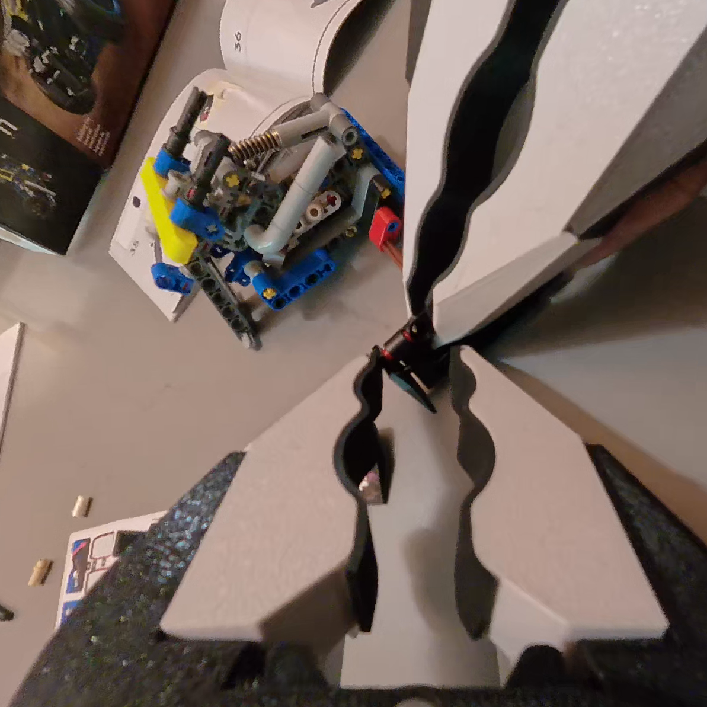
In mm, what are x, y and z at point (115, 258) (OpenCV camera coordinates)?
(-141, -55, 327)

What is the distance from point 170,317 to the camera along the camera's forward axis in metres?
0.266

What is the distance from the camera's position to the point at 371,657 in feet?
0.452

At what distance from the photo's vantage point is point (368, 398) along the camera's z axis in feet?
0.396

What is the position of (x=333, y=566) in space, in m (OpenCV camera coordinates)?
(-0.002, 0.032, 0.069)

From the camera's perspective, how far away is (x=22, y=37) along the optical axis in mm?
341

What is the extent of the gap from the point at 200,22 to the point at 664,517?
0.436m

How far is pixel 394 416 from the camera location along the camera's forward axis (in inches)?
6.54

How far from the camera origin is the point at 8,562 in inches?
10.69

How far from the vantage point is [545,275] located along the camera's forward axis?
0.106m

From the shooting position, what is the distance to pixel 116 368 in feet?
0.922

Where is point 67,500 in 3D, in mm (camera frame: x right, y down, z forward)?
(-143, 78, 261)

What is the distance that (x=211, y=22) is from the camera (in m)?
0.373
